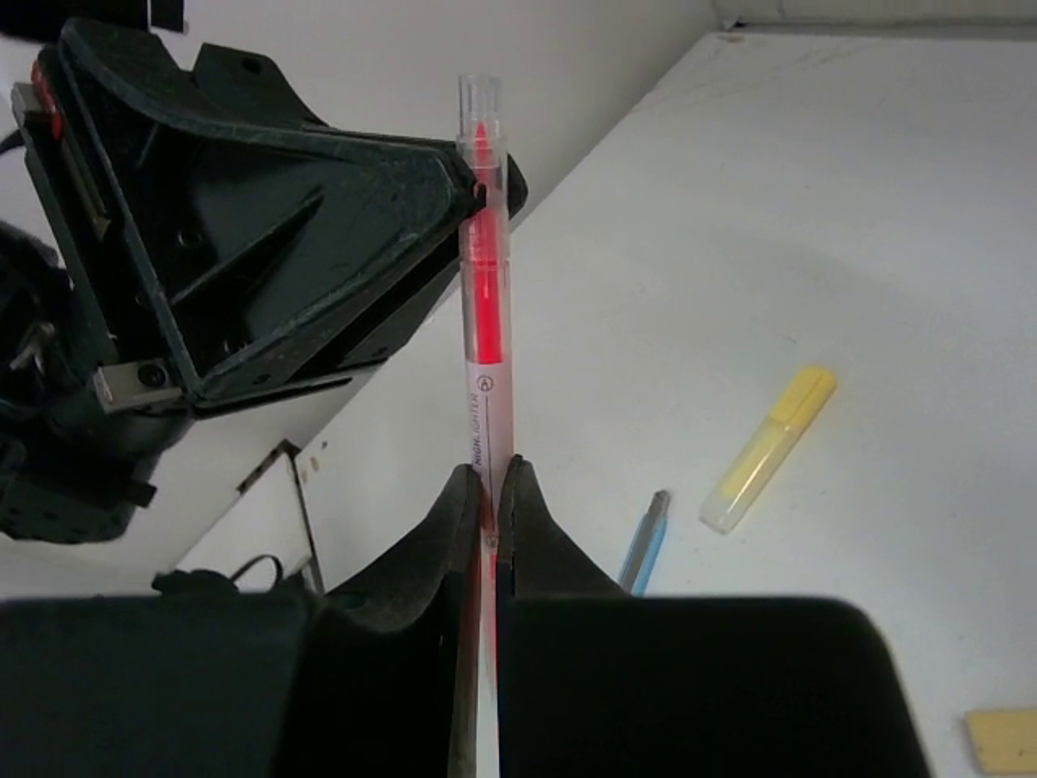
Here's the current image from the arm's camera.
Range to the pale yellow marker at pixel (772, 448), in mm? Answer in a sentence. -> The pale yellow marker at pixel (772, 448) appears at a camera distance of 384 mm.
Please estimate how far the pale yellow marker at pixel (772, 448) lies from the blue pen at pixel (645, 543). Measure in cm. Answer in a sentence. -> Between the pale yellow marker at pixel (772, 448) and the blue pen at pixel (645, 543), the distance is 9.8 cm.
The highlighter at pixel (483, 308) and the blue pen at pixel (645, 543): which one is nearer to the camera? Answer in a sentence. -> Between the highlighter at pixel (483, 308) and the blue pen at pixel (645, 543), the lens is nearest to the highlighter.
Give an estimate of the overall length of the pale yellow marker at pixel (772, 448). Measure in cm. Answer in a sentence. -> The maximum extent of the pale yellow marker at pixel (772, 448) is roughly 12.0 cm.
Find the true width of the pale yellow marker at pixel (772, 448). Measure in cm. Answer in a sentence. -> The breadth of the pale yellow marker at pixel (772, 448) is about 2.3 cm.
